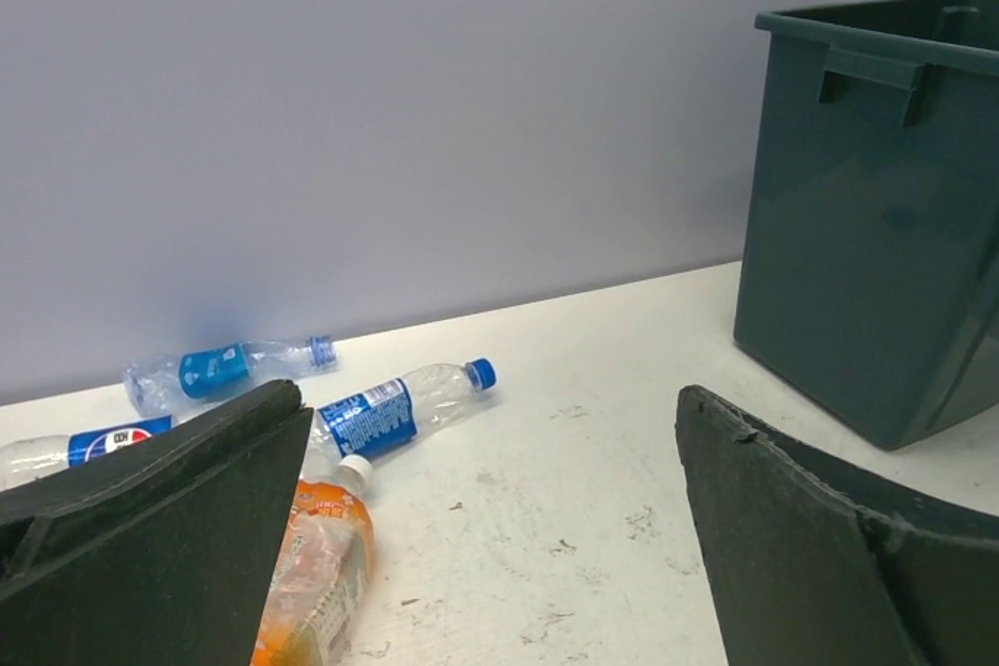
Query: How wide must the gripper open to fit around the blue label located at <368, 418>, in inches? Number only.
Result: 2.8
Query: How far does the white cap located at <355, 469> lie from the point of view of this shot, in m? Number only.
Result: 0.507
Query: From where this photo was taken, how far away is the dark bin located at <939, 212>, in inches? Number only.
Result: 18.0
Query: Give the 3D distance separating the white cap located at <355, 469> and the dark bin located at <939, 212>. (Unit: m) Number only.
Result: 0.483
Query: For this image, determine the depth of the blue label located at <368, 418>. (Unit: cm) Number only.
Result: 54.2
